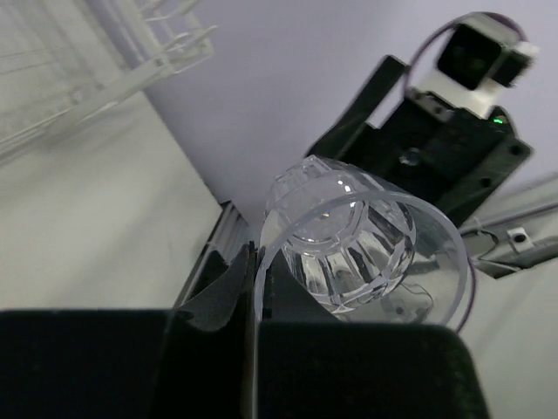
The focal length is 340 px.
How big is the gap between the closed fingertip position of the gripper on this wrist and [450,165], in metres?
0.18

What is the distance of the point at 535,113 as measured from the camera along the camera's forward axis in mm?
717

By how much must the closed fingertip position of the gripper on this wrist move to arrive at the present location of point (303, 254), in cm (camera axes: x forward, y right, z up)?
(3.2, 2.0, -0.5)

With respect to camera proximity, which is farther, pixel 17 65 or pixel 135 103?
pixel 135 103

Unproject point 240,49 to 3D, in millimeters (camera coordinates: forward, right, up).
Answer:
(692, -77, 331)

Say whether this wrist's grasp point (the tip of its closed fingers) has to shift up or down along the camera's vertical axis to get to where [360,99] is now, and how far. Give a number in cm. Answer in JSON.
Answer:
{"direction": "up", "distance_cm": 10.7}

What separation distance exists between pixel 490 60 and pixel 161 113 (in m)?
0.69

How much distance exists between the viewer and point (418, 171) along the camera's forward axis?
0.893 ft

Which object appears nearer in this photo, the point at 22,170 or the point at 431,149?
the point at 431,149

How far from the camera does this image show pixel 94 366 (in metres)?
0.03

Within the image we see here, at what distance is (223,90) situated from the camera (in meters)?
0.74

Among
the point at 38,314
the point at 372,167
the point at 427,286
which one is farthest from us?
the point at 372,167

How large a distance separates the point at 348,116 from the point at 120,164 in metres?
0.46

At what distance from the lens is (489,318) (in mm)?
1094

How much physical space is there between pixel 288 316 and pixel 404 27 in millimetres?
720

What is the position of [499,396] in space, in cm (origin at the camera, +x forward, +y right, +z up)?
(128.5, 84.3, -70.4)

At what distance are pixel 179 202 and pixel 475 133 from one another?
571 millimetres

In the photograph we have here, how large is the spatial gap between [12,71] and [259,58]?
0.42 m

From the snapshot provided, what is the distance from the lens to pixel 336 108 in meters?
0.74

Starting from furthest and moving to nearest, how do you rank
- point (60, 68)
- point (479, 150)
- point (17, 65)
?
1. point (60, 68)
2. point (17, 65)
3. point (479, 150)

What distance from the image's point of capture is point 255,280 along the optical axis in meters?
0.10

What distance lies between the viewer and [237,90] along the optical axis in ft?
2.42

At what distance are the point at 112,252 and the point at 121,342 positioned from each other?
0.53 meters

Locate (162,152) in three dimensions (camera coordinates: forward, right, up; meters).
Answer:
(0.710, -0.240, 0.124)

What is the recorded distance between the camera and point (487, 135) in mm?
251

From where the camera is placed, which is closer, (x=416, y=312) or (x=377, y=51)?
(x=416, y=312)

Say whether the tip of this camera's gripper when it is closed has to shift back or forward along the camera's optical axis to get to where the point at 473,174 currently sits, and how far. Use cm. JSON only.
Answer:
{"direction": "forward", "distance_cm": 9.2}
